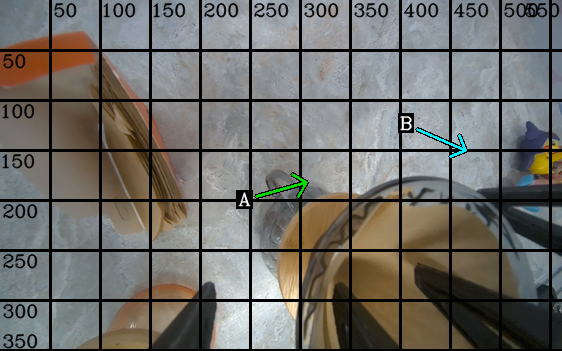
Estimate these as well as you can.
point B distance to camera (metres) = 0.299
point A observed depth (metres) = 0.252
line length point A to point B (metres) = 0.258
